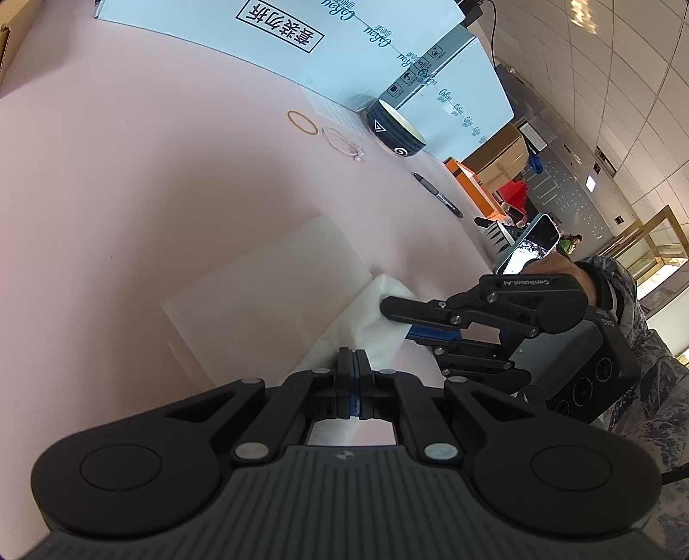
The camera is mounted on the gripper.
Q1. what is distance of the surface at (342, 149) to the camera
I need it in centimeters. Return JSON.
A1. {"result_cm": 36.5}

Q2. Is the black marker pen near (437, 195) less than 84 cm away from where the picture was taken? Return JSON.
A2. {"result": true}

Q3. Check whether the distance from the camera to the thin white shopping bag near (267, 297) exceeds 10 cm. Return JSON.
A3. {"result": true}

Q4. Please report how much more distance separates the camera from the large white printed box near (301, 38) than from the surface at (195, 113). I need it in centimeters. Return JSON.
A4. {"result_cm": 14.1}

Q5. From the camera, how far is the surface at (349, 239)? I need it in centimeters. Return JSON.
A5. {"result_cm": 25.4}

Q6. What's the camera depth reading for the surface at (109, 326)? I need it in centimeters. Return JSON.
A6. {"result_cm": 9.9}

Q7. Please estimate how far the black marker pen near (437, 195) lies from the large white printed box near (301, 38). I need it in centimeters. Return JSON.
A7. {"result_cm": 34.4}

